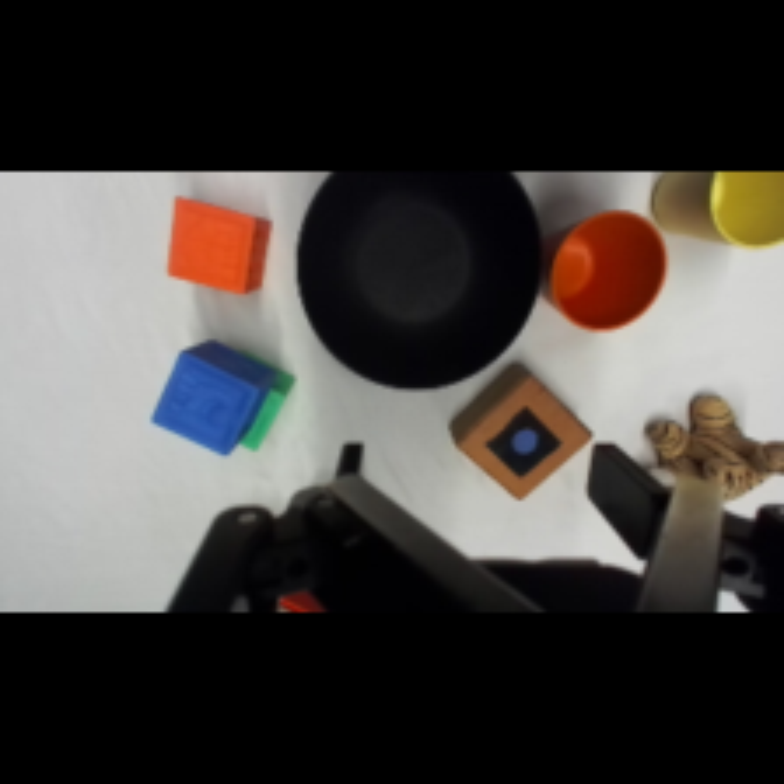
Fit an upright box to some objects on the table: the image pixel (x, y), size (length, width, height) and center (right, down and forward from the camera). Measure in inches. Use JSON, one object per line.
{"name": "orange block", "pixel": [211, 246], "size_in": [2.4, 2.2, 2.1], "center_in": [-5.0, -4.3, 12.9]}
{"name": "black bowl", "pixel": [407, 278], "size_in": [6.8, 6.3, 2.2], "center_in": [0.8, -3.6, 13.3]}
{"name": "brown wooden block", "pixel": [516, 432], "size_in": [3.7, 3.5, 1.6], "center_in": [4.5, 1.3, 15.3]}

